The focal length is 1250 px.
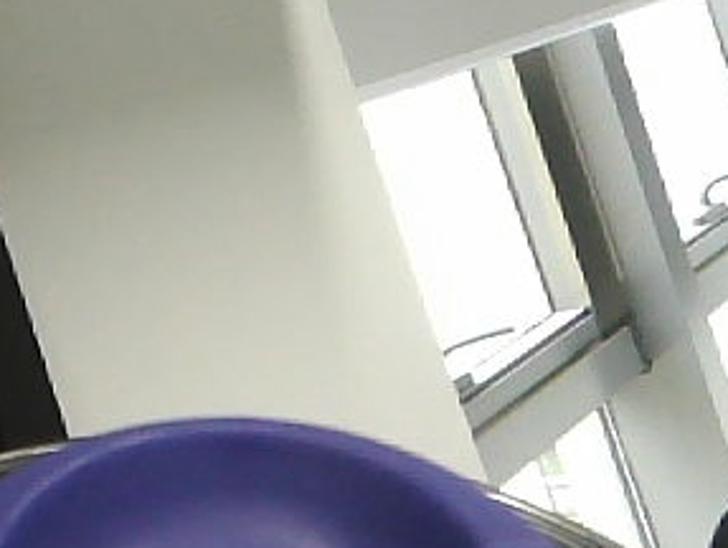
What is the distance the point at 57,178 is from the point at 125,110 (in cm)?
6.7

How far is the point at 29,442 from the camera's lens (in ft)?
1.707

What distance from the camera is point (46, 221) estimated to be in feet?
2.056

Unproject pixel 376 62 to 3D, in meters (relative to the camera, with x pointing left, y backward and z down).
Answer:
(-0.010, -1.081, -0.181)

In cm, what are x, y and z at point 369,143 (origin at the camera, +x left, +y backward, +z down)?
(-0.3, -85.1, -8.8)

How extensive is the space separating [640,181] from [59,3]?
1.257m

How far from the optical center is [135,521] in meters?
0.111

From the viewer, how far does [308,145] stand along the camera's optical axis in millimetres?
800

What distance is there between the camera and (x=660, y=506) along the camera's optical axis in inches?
74.45

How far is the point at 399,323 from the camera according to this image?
0.846m

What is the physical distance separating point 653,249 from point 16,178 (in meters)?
1.324

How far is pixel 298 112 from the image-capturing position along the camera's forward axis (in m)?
0.799

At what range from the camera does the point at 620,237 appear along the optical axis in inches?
71.79

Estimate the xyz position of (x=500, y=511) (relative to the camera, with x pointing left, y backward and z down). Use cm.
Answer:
(-1.2, -11.5, 2.2)

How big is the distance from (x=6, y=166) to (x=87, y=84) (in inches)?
2.98

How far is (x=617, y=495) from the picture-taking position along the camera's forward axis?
190.9 centimetres
